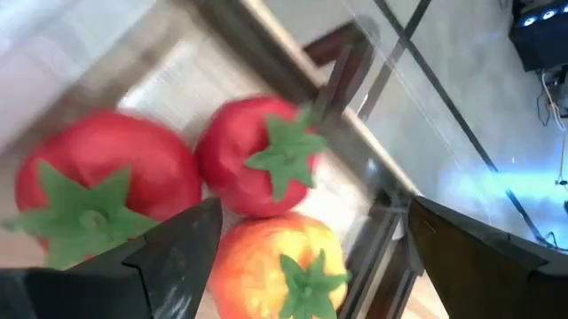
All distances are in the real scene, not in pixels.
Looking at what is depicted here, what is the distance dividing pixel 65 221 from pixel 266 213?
7.8cm

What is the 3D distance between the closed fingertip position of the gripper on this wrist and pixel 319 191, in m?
0.124

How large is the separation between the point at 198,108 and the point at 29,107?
0.081m

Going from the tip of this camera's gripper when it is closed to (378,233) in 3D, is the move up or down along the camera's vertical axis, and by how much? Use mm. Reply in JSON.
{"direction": "down", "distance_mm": 44}

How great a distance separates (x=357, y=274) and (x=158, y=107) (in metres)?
0.194

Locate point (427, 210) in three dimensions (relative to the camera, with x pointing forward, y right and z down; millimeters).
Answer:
(92, 45, 16)

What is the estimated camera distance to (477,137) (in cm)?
214.8

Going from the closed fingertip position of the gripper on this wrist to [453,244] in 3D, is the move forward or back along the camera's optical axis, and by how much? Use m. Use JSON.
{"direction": "back", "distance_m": 0.029}

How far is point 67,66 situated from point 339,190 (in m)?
0.198

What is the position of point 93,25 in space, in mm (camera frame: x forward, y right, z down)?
(148, -101, -71)

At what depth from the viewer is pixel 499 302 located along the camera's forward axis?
0.215 feet

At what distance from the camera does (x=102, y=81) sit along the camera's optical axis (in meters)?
0.152

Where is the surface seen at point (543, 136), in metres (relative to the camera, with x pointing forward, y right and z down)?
(2.883, 2.589, -0.256)

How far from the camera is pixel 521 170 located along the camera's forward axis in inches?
101.17

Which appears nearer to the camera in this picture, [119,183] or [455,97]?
[119,183]

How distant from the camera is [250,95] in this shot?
201 mm

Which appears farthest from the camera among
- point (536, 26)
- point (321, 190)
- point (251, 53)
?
point (536, 26)

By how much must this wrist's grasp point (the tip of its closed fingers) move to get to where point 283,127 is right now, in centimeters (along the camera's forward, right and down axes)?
(2.8, -1.2, -3.5)

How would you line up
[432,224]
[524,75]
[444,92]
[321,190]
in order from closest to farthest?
1. [432,224]
2. [321,190]
3. [444,92]
4. [524,75]

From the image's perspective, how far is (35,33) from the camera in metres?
0.136

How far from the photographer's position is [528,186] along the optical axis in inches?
104.09

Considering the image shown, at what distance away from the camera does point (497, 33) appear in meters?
2.405

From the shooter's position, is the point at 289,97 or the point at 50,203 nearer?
the point at 50,203

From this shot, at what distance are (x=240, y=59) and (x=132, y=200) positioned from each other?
0.127 m

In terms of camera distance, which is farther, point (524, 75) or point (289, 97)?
point (524, 75)

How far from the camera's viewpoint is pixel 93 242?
0.096 metres

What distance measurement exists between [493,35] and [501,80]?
38.3 centimetres
